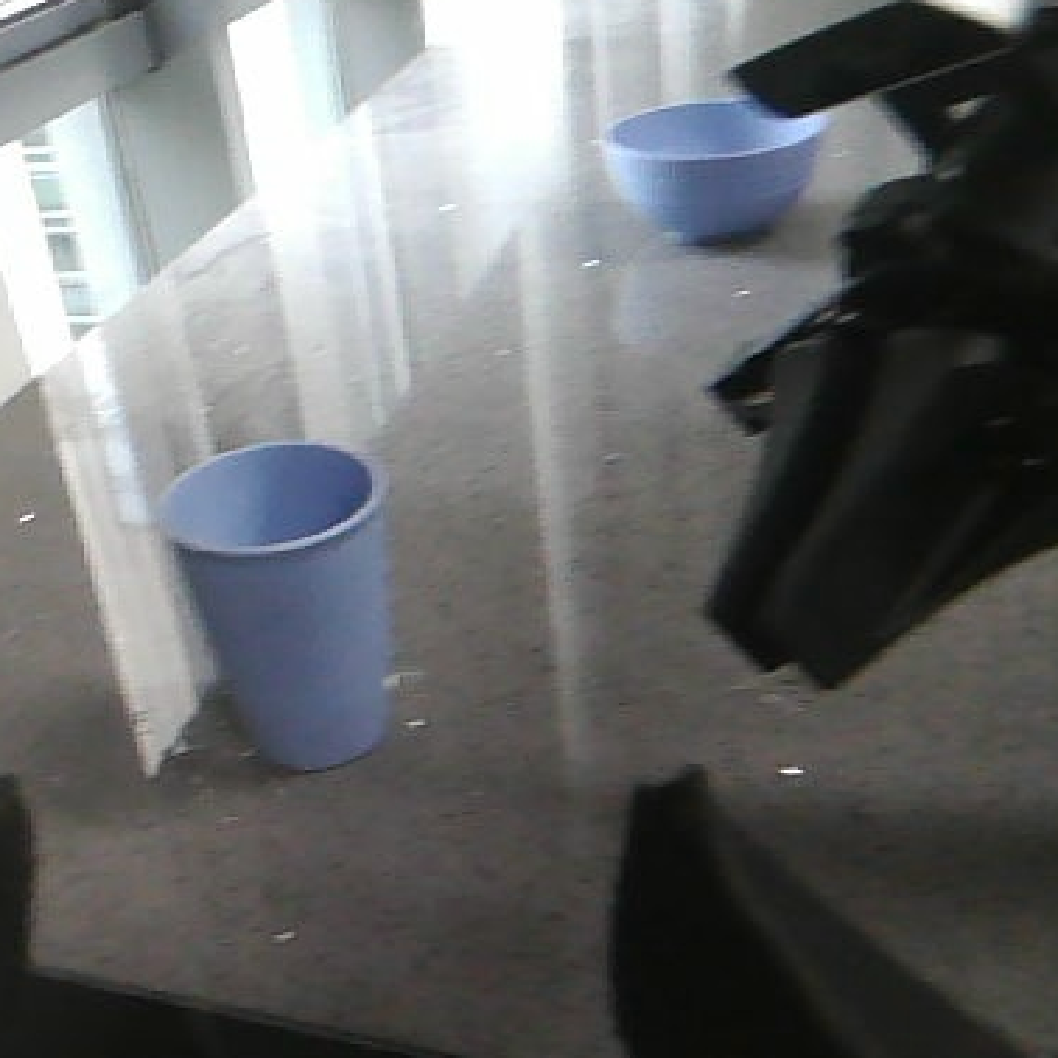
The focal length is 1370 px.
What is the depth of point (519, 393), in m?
0.790
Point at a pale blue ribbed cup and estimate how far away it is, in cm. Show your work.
Pixel: (709, 169)
Endpoints: (613, 177), (814, 164)
Apparent size = √((814 - 613)² + (177 - 164)²) = 201 px
True size ≈ 13.1 cm
Distance from the camera = focal length × true size / apparent size = 1370 × 13.1 / 201 = 89.3 cm
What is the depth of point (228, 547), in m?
0.522
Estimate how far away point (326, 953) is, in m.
0.447
